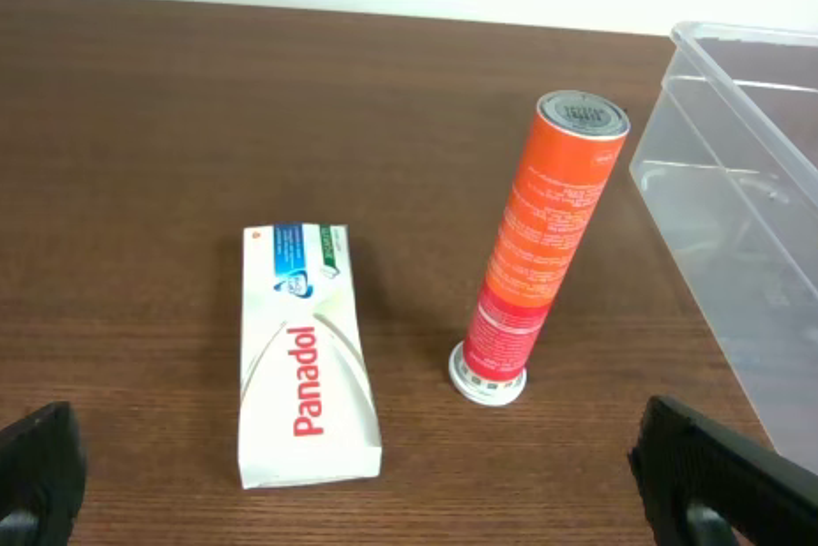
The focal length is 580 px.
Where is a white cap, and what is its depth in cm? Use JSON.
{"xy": [492, 393], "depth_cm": 24.7}
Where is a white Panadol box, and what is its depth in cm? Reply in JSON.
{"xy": [306, 407], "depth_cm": 21.1}
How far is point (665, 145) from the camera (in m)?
0.351
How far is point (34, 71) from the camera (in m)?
0.432
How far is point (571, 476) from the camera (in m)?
0.230
